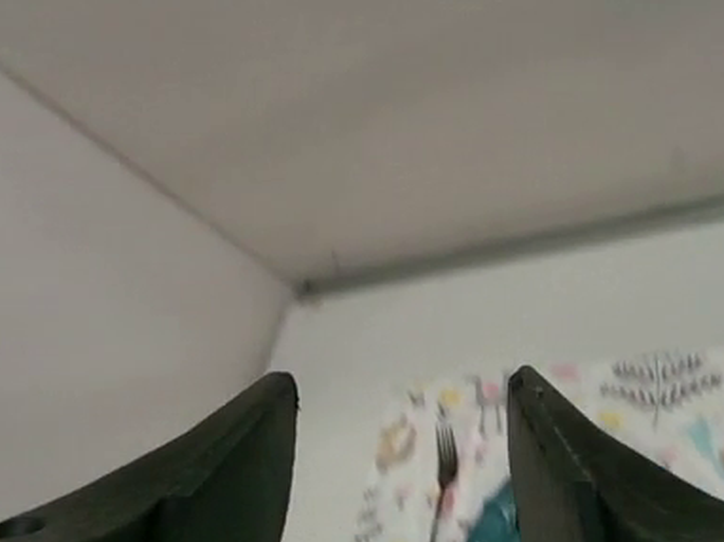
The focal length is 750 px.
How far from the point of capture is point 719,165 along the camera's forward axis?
701mm

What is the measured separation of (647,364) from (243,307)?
0.599 metres

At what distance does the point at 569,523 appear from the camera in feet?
0.267

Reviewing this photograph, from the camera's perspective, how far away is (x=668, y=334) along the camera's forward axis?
671mm

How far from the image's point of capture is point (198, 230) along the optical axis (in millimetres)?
1052

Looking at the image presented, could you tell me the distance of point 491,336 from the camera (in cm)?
81.5

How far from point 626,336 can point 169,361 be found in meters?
0.581

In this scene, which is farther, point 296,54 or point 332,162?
point 332,162

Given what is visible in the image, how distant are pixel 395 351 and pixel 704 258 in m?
0.376

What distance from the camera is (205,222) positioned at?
1059mm

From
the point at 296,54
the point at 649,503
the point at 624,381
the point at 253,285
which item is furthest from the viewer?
the point at 253,285

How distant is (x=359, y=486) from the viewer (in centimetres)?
82.1

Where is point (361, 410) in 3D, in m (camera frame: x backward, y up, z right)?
(-0.889, -0.165, 0.000)

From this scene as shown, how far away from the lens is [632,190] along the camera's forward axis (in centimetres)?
76.3

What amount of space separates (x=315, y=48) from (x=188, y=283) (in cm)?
41.5

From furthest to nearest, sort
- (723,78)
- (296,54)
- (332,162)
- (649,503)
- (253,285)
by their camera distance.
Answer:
1. (253,285)
2. (332,162)
3. (296,54)
4. (723,78)
5. (649,503)

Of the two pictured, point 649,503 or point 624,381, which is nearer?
point 649,503

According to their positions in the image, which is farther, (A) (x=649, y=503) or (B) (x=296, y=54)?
(B) (x=296, y=54)

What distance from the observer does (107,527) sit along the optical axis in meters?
0.076

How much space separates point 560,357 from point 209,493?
26.96 inches

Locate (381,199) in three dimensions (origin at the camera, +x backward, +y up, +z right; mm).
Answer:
(-906, 85, 25)

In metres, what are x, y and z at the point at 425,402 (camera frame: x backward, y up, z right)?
(-0.825, -0.146, 0.071)

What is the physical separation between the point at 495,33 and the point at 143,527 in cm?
64.3
